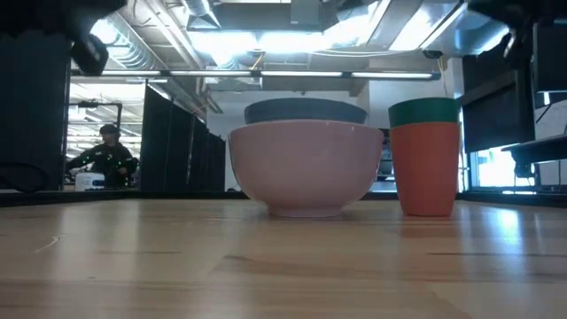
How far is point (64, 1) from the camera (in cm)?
33.4
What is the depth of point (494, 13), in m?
0.414
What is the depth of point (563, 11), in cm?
38.7
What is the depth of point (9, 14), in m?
0.341
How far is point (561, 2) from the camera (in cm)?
37.9
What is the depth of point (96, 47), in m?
0.442
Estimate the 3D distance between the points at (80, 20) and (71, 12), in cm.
3.1
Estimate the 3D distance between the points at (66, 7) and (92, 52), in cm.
8.4
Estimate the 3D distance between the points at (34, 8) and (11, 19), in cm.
3.5
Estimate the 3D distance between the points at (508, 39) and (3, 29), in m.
0.726
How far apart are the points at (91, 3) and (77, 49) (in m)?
0.087
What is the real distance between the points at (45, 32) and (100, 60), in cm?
7.6
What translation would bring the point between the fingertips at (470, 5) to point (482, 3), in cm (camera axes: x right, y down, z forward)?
0.8, 0.5, -1.4
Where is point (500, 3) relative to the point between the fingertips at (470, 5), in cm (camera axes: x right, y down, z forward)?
2.5, 1.0, -2.4
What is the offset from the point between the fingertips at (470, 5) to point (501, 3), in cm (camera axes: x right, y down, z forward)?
2.7, 1.0, -2.5
